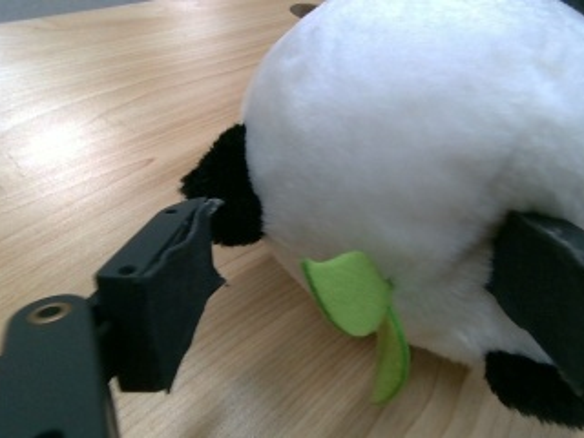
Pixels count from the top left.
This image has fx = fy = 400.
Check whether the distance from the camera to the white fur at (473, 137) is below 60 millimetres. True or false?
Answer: false
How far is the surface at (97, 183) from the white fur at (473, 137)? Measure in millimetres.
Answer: about 166 millimetres
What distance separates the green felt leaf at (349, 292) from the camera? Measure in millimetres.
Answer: about 105 millimetres
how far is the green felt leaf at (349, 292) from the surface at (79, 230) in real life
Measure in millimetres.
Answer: about 123 millimetres
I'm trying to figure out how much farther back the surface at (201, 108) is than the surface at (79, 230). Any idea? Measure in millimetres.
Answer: about 76 millimetres
